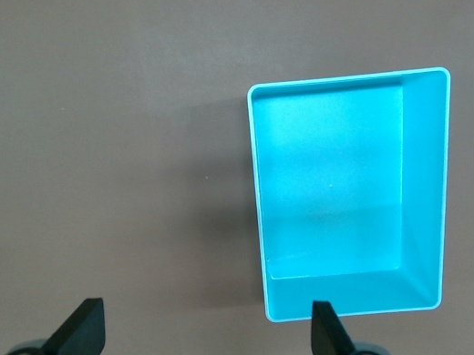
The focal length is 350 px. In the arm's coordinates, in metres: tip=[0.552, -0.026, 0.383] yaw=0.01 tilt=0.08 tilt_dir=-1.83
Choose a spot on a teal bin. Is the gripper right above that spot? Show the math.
Teal bin: pixel (351, 148)
Going straight down, the gripper lands at: (230, 173)
Offset right in the image ≈ 0.183 m
Offset up in the image ≈ 0.036 m
Image right, in the arm's axes = (cos(yaw), sin(yaw)) = (cos(0.01), sin(0.01)) = (1.000, 0.010)
Image up, in the arm's axes = (-sin(yaw), cos(yaw)) = (-0.010, 1.000)
Move = offset right × image right + offset up × image up = 0.183 × (1.000, 0.010) + 0.036 × (-0.010, 1.000) = (0.183, 0.038) m
Goal = tip + move = (0.552, -0.026) + (0.183, 0.038) = (0.735, 0.012) m
Distance to move = √(0.183² + 0.038²) = 0.187 m
Lined up (within 0.02 m)? 0.187 ≥ 0.02, so no
